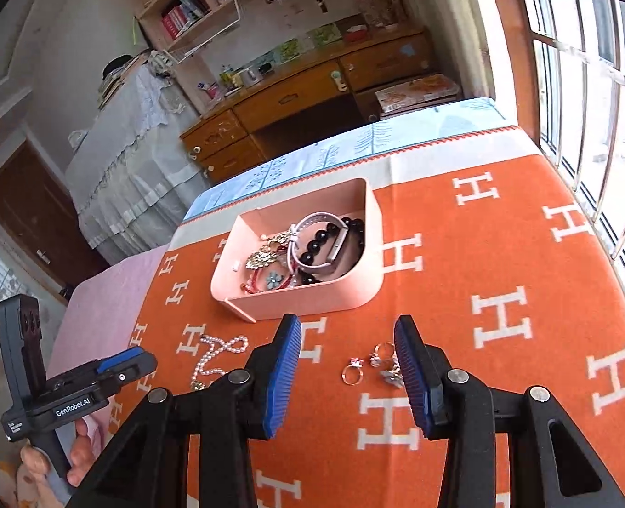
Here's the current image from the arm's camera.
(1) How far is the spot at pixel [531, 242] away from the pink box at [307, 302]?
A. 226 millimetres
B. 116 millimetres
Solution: A.
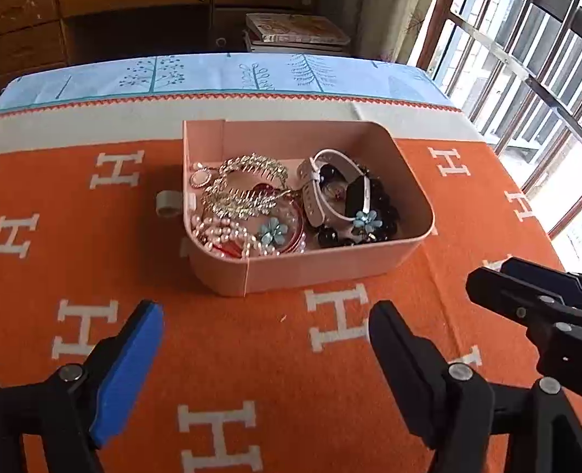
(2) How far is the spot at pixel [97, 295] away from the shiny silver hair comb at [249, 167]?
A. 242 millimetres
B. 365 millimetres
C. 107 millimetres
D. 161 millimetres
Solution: D.
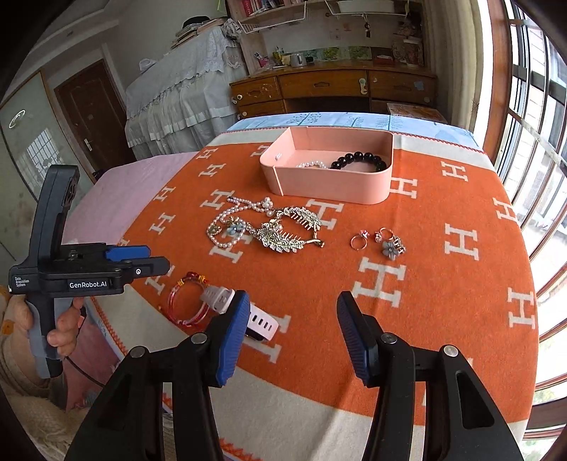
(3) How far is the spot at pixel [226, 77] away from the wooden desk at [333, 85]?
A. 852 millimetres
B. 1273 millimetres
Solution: A.
